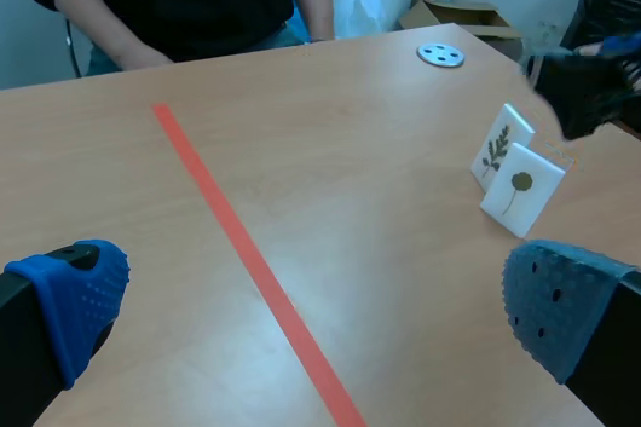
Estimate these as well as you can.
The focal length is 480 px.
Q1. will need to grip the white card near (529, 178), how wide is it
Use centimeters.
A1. 5.5

